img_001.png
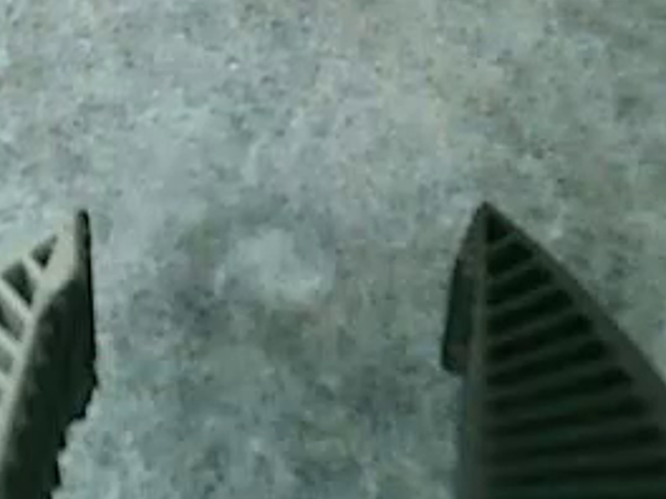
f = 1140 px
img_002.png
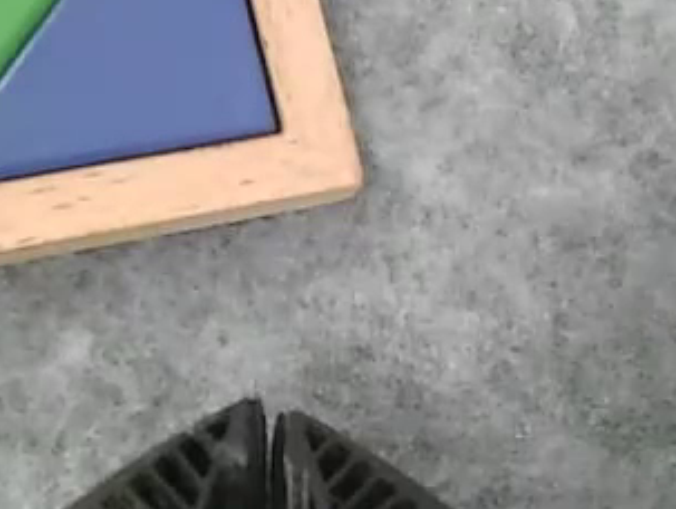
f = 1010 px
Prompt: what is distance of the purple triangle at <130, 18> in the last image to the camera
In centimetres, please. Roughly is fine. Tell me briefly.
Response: About 14 cm.

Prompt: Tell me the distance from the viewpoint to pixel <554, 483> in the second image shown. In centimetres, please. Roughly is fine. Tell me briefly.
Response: Looks like 15 cm.

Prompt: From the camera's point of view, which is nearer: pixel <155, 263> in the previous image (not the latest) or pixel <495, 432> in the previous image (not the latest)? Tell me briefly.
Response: Pixel <495, 432> in the previous image (not the latest) is nearer.

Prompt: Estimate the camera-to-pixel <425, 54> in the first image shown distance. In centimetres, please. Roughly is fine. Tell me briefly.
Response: It's 14 cm away.

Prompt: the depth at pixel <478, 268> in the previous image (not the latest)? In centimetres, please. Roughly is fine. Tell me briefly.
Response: 12 cm from the camera.

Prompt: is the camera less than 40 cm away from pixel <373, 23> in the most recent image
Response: Yes.

